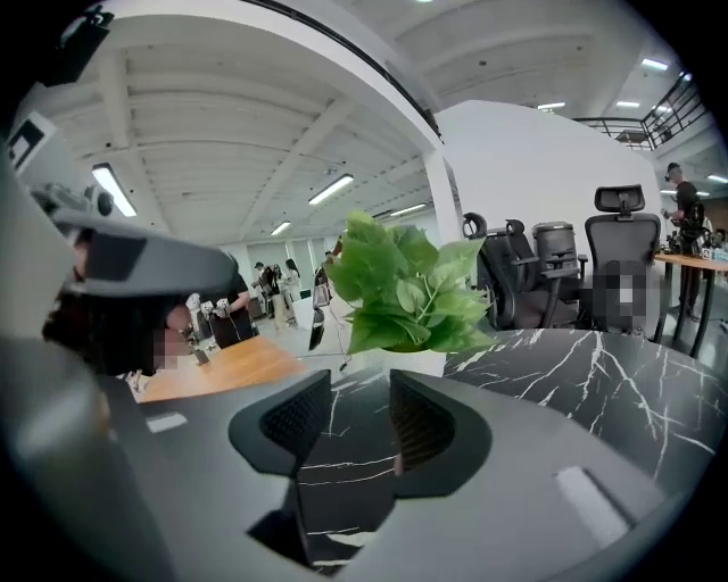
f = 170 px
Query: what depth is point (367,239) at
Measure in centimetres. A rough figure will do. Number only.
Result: 27
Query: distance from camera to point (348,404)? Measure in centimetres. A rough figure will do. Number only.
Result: 24
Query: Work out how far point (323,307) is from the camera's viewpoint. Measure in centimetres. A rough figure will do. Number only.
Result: 149
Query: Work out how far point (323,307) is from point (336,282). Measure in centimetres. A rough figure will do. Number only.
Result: 130
